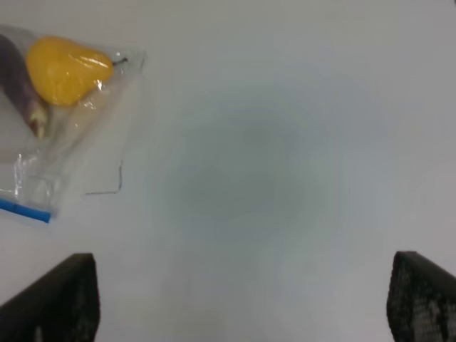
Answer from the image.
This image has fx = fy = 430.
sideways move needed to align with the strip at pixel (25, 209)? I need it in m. 0.206 left
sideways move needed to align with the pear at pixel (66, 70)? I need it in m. 0.181 left
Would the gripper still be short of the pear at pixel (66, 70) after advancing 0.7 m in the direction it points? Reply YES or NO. NO
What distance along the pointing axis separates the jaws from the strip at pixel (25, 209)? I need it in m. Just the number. 0.291
